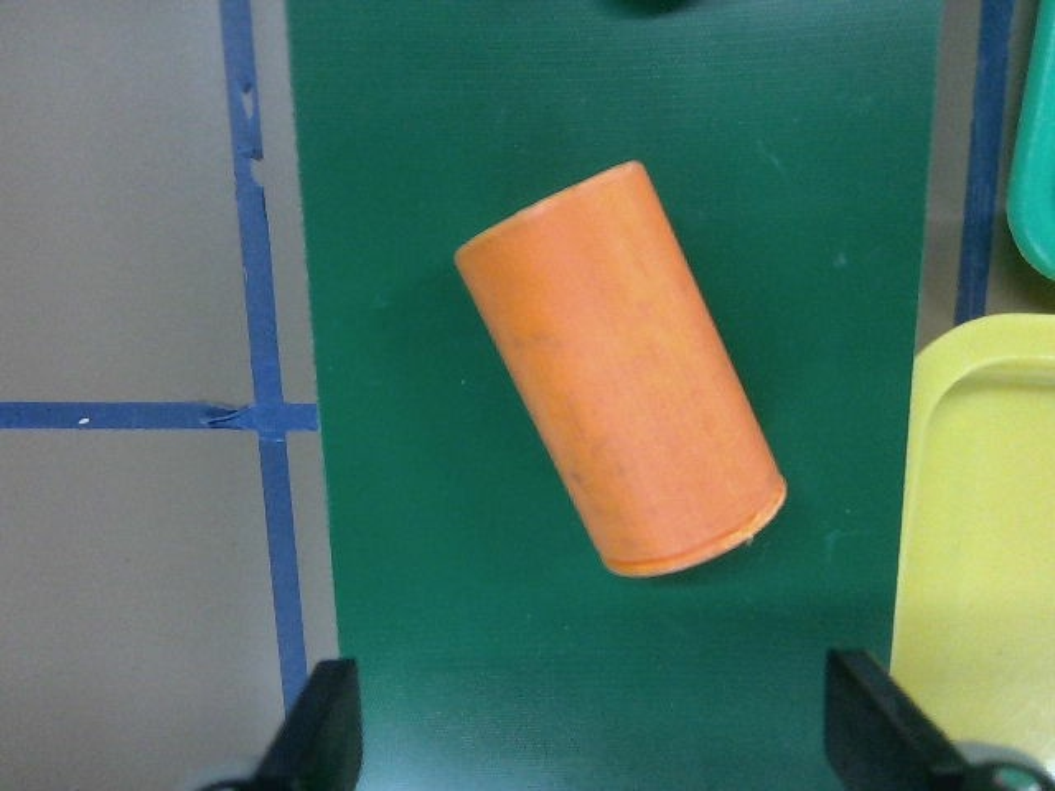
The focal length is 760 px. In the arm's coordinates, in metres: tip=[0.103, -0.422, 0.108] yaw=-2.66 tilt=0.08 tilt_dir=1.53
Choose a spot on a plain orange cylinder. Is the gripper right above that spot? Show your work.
Plain orange cylinder: at (581, 284)
Going straight down, the gripper lands at: (583, 591)
Offset right in the image ≈ 0.000 m
Offset up in the image ≈ 0.081 m
Image right, in the arm's axes = (cos(yaw), sin(yaw)) = (cos(-2.66), sin(-2.66)) = (-0.886, -0.463)
Image up, in the arm's axes = (-sin(yaw), cos(yaw)) = (0.463, -0.886)
Move = offset right * image right + offset up * image up = 0.000 * (-0.886, -0.463) + 0.081 * (0.463, -0.886) = (0.038, -0.072) m
New position = tip + move = (0.103, -0.422) + (0.038, -0.072) = (0.141, -0.494) m
Length of the move = sqrt(0.038^2 + (-0.072)^2) = 0.081 m
Lined up (within 0.02 m)? 0.081 >= 0.02, so no
